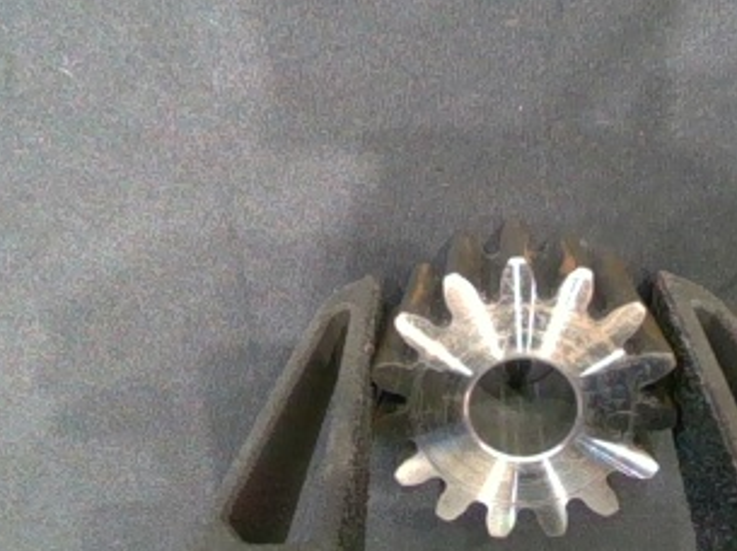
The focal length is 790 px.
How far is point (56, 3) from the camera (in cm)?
11.4
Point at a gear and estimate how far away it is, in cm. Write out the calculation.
Location: (530, 383)
Edges: (526, 259), (530, 508)
Apparent size = sqrt((530 - 526)^2 + (508 - 259)^2) = 249 px
Real size: about 3.4 cm
Depth = focal length * real size / apparent size = 790 * 3.4 / 249 = 10.8 cm
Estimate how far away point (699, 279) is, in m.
0.122
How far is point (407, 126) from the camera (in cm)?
11.7
